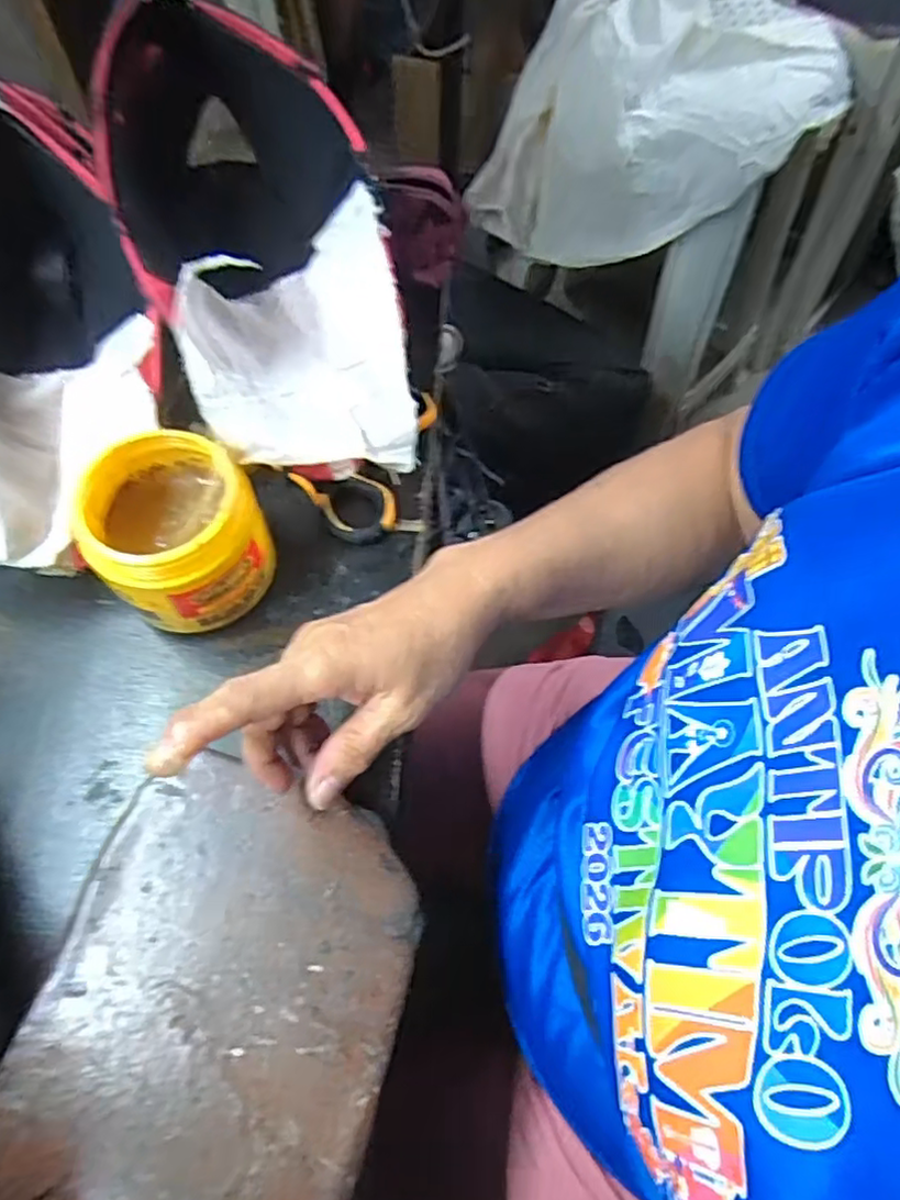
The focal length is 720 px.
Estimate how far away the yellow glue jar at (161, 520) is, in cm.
42.9
